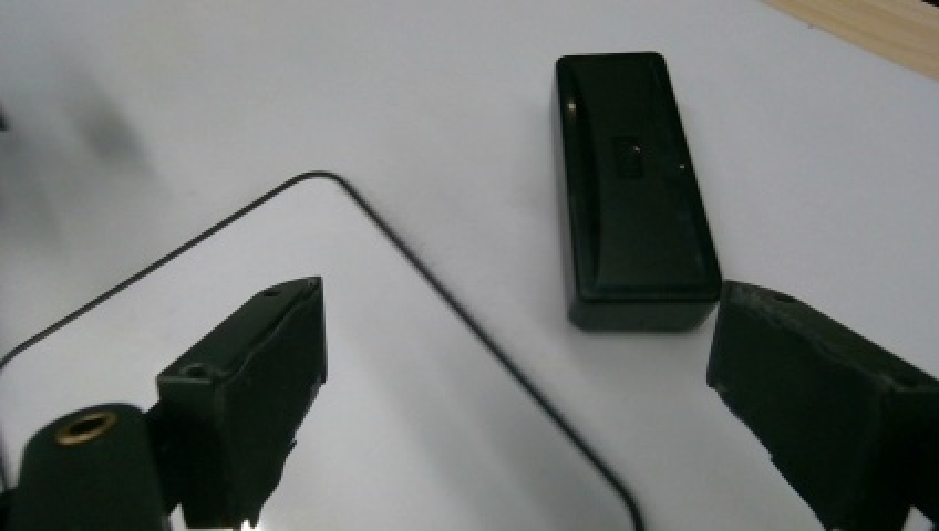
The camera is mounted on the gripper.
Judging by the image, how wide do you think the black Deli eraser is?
4.7 cm
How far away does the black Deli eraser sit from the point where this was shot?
16.0 cm
